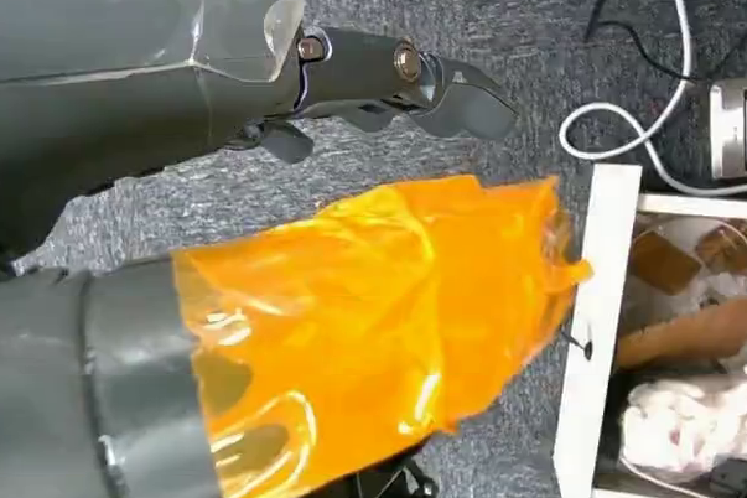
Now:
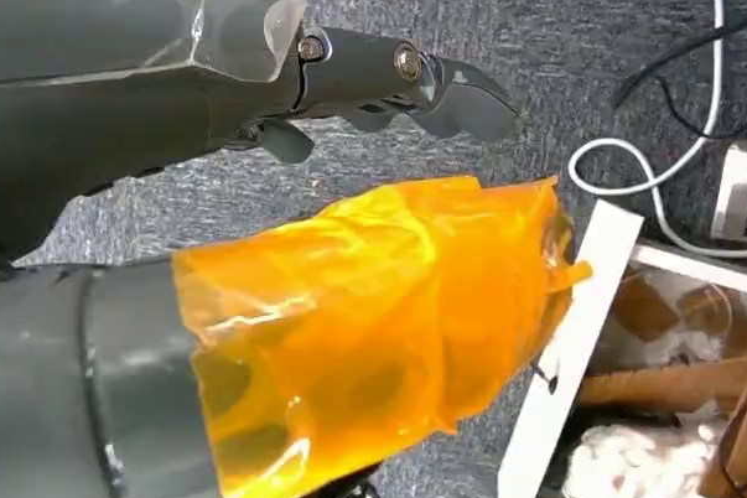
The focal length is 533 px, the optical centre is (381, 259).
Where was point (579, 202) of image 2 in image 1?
[576, 172]
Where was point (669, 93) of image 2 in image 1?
[642, 48]
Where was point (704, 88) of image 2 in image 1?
[673, 38]
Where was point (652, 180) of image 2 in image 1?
[642, 134]
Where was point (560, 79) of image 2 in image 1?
[534, 58]
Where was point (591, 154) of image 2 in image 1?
[578, 122]
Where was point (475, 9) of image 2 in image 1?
[439, 9]
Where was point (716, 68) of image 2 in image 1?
[681, 17]
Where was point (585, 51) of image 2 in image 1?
[552, 26]
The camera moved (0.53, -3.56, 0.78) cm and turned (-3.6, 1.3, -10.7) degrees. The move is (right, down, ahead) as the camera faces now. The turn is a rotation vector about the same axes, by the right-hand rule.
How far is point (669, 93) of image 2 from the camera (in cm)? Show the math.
In image 1: (642, 48)
Lens distortion: small
Corrected for the turn = (642, 48) rotated by (3.6, -1.3, 10.7) degrees = (671, 64)
Shift in y = 64 - 93 = -29 px
Pixels from centre = 64 - 259 = -195 px
Depth = (focal length * move down - pixels from centre * move ahead) / shift = (533 * (-3.56) - (-195) * 0.78) / (-29) = (-1897.48 - (-152.1)) / (-29) = -1745.38 / (-29) = 60.2 cm
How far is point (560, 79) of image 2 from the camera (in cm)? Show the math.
In image 1: (534, 58)
Lens distortion: small
Corrected for the turn = (534, 58) rotated by (3.6, -1.3, 10.7) degrees = (563, 52)
Shift in y = 52 - 79 = -27 px
Pixels from centre = 52 - 259 = -207 px
Depth = (focal length * move down - pixels from centre * move ahead) / shift = (533 * (-3.56) - (-207) * 0.78) / (-27) = (-1897.48 - (-161.46)) / (-27) = -1736.02 / (-27) = 64.3 cm
